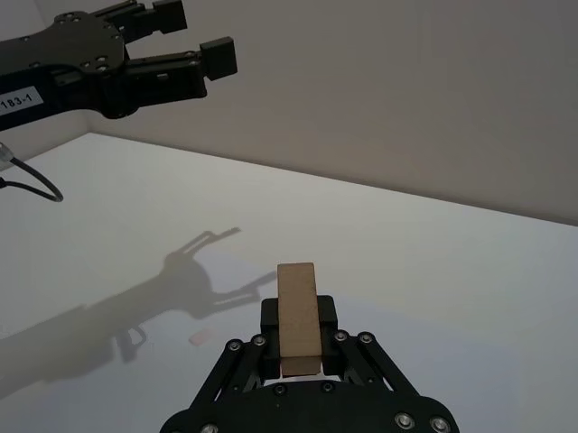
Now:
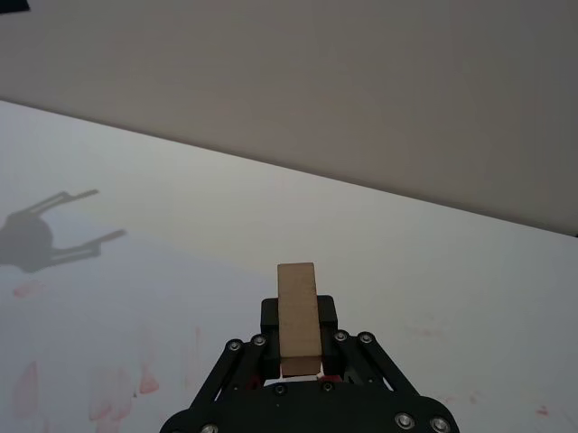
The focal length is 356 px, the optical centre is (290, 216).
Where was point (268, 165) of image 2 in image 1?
[404, 194]
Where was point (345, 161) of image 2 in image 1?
[495, 188]
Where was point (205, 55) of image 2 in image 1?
[339, 85]
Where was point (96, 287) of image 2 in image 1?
hidden
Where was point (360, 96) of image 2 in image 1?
[523, 117]
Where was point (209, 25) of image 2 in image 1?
[347, 55]
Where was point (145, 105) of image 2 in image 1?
[270, 138]
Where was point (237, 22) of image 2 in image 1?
[379, 48]
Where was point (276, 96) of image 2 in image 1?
[418, 122]
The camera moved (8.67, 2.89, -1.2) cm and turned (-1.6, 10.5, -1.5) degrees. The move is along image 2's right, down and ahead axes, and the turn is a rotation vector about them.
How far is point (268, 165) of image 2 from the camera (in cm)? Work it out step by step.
In image 1: (404, 194)
Lens distortion: small
With the camera's turn undone = (404, 194) rotated by (1.6, -10.5, 1.5) degrees = (336, 187)
Shift in x = 336 − 268 = 68 px
Pixels from centre = 336 − 290 = 46 px
Depth = (focal length × move right − pixels from centre × move ahead) / shift = (356 × 8.67 − 46 × (-1.2)) / 68 = (3086.52 − (-55.2)) / 68 = 3141.72 / 68 = 46.2 cm
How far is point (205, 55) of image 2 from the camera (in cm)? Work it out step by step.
In image 1: (339, 85)
Lens distortion: small
With the camera's turn undone = (339, 85) rotated by (1.6, -10.5, 1.5) degrees = (277, 75)
Shift in x = 277 − 205 = 72 px
Pixels from centre = 277 − 290 = -13 px
Depth = (focal length × move right − pixels from centre × move ahead) / shift = (356 × 8.67 − (-13) × (-1.2)) / 72 = (3086.52 − 15.6) / 72 = 3070.92 / 72 = 42.7 cm
